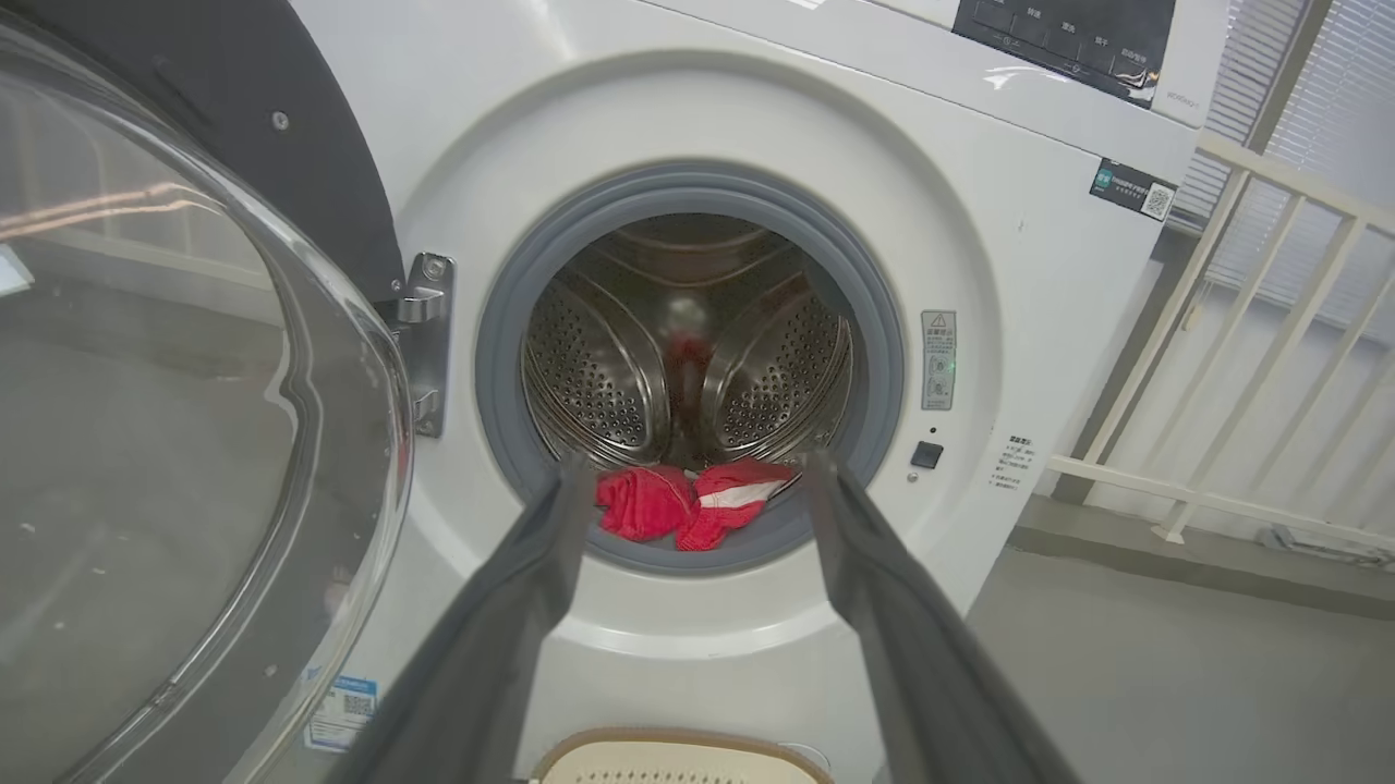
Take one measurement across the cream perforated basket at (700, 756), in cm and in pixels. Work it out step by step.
True size ≈ 24.9 cm
Endpoints: (546, 756), (802, 756)
Apparent size = 802 − 546 = 256 px
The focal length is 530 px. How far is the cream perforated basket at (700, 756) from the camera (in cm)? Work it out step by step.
Depth = focal length × true size / apparent size = 530 × 24.9 / 256 = 51.6 cm
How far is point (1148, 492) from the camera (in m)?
1.620
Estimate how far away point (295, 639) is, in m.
0.256
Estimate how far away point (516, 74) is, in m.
0.322
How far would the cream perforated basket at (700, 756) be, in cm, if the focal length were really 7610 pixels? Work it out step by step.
Depth = focal length × true size / apparent size = 7610 × 24.9 / 256 = 740.2 cm
